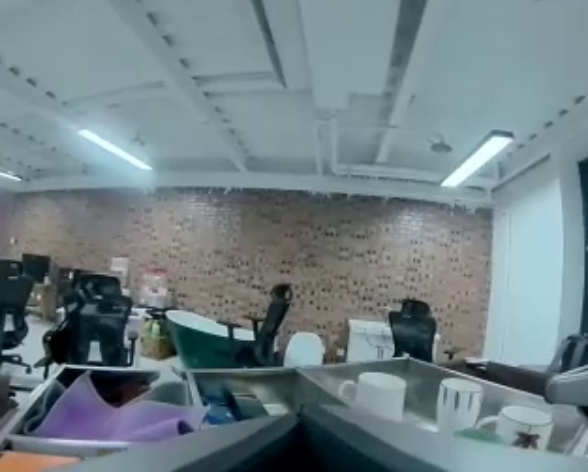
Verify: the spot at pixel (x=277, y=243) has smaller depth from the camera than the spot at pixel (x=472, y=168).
no
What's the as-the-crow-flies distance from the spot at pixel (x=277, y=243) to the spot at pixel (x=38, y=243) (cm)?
Best guess: 428 cm.
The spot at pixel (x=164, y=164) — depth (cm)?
I'd estimate 391 cm.
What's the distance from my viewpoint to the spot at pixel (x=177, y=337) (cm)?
About 296 cm.
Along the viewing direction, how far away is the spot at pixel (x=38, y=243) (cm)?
403 cm or so.
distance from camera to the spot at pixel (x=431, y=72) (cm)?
The camera is 196 cm from the spot at pixel (x=431, y=72).
